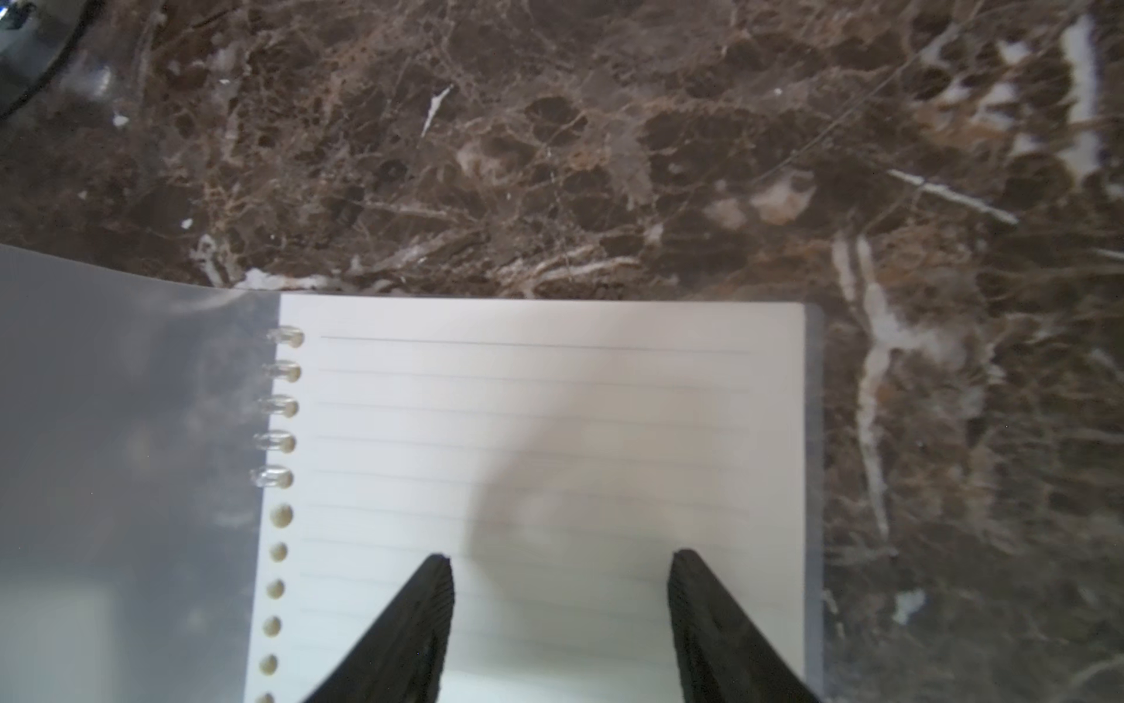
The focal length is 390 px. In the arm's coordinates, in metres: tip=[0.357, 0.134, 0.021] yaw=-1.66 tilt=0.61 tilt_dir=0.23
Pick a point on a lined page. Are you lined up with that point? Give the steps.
Lined page: pixel (548, 440)
Where the gripper would land, going straight down: (570, 554)
Offset right in the picture: about -0.005 m
Offset up in the picture: about 0.028 m
Picture right, in the arm's axes = (cos(yaw), sin(yaw)) = (cos(-1.66), sin(-1.66)) = (-0.089, -0.996)
Picture up, in the arm's axes = (-sin(yaw), cos(yaw)) = (0.996, -0.089)
Move = offset right * picture right + offset up * picture up = -0.005 * (-0.089, -0.996) + 0.028 * (0.996, -0.089) = (0.028, 0.002) m
Goal = tip + move = (0.357, 0.134) + (0.028, 0.002) = (0.385, 0.136) m
Length of the move = sqrt(0.028^2 + 0.002^2) = 0.028 m
Lined up (within 0.02 m)? 0.028 >= 0.02, so no
